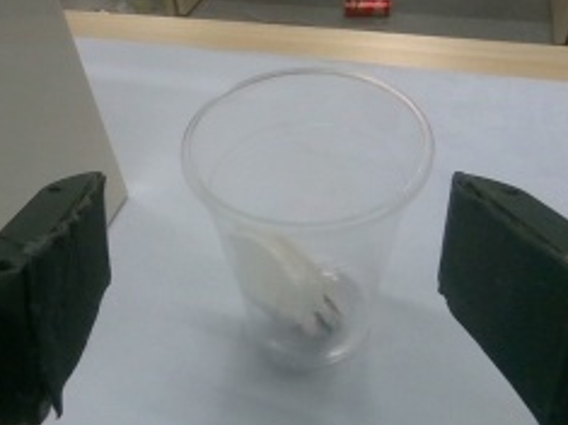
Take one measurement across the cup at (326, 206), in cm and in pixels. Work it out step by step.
Actual size ≈ 6.4 cm
Edge pixels: (224, 248), (428, 166)
Size in the image = √((428 − 224)² + (248 − 166)²) = 220 px
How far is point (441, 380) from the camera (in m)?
0.187
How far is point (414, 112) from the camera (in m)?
0.157
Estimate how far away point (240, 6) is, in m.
1.764
